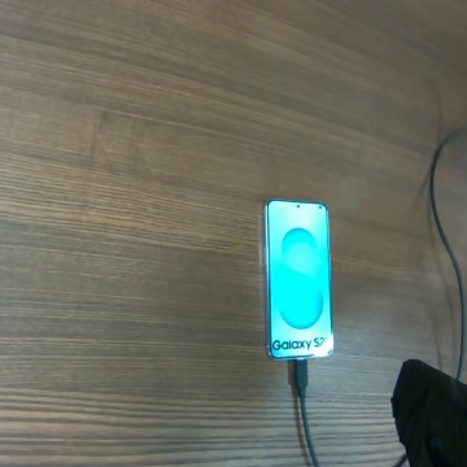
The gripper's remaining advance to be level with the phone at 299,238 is 28.6 cm.
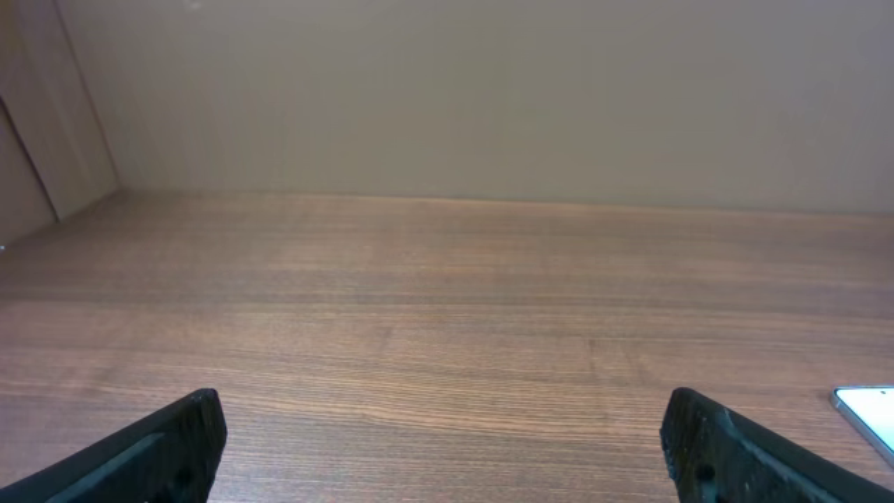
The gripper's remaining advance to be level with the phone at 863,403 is 15.9 cm.
